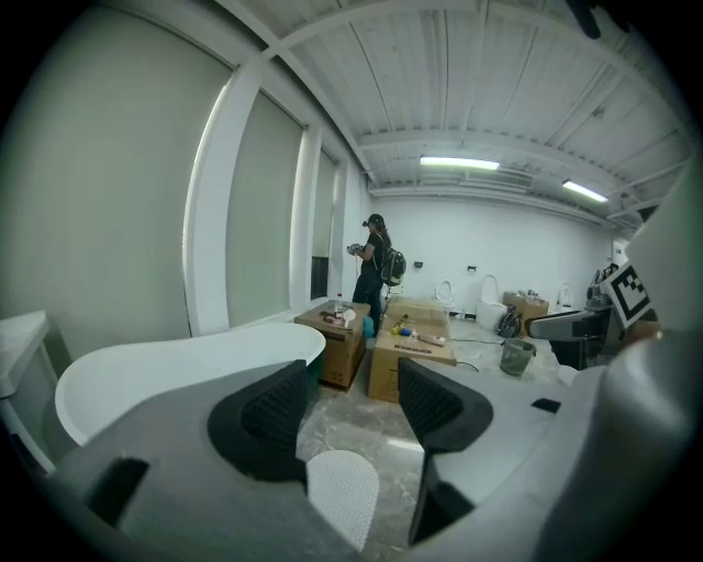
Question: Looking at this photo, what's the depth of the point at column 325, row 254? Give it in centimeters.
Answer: Somewhere near 241.2 cm.

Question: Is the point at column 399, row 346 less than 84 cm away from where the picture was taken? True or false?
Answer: false

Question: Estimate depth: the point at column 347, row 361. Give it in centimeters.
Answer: About 111.5 cm.

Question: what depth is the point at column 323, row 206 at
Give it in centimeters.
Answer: It's roughly 218.5 cm from the lens.

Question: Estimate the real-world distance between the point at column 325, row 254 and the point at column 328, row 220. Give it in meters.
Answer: It comes to 0.516 m.

